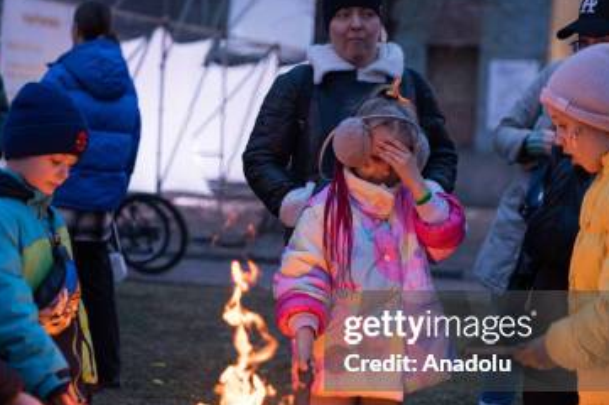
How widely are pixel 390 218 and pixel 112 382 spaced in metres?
3.40

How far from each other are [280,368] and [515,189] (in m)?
2.91

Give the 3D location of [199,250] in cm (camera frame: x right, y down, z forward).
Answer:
(-121, 55, 1560)

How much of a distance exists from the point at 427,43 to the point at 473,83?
1.09 m

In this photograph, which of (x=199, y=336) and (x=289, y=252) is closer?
(x=289, y=252)

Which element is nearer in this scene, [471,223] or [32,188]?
[32,188]

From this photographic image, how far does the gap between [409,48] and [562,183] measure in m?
19.9

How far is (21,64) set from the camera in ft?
43.7

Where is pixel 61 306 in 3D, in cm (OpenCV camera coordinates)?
(-68, 29, 379)

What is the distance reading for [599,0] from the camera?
4.70 meters

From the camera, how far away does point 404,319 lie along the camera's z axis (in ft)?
14.3

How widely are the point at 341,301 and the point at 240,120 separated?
17.2 metres

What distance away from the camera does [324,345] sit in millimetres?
4339

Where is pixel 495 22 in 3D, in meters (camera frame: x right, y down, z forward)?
(3.32, -3.14, 23.98)

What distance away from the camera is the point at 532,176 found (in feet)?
18.2

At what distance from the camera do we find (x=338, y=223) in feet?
14.3

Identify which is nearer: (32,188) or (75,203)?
(32,188)

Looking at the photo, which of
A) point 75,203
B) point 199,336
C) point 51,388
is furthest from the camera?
point 199,336

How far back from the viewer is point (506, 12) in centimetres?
2393

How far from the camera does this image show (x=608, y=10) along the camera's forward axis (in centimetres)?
467

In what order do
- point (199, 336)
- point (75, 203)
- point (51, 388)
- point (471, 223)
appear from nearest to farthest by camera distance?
point (51, 388) → point (75, 203) → point (199, 336) → point (471, 223)

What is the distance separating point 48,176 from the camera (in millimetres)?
3818

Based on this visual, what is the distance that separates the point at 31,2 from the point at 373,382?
10.0 metres
